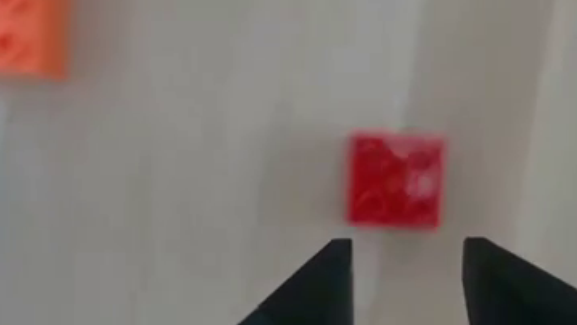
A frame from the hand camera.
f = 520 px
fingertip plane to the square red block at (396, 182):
6.9 cm
